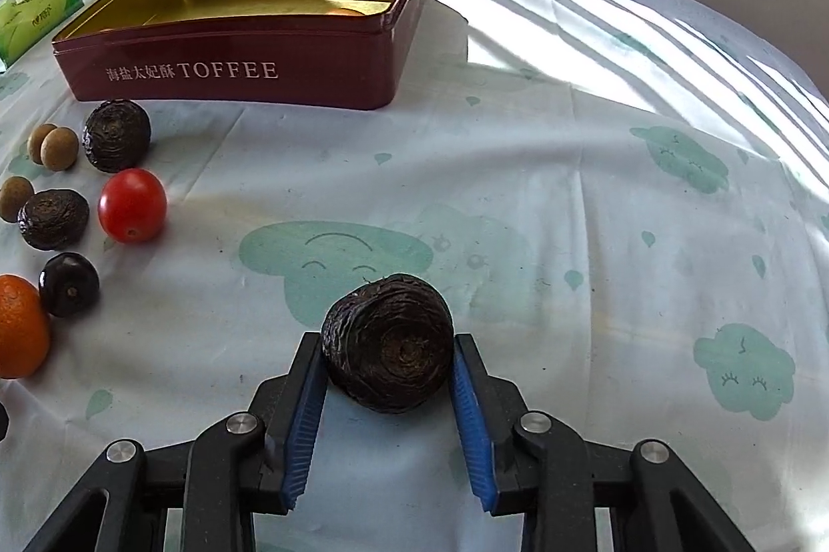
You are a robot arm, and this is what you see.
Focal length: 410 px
how far away is the dark wrinkled fruit located at (387, 337) from the red tomato located at (131, 207)
No need to be exact. Reply in plain English.
Estimated: 11cm.
I need to know which of the dark wrinkled fruit located at (387, 337) and the red tomato located at (131, 207) is farther from the camera. Reply in plain English.
It's the red tomato.
Does the dark wrinkled fruit located at (387, 337) measure less than 6.3cm from side to side? Answer yes or no.
Yes
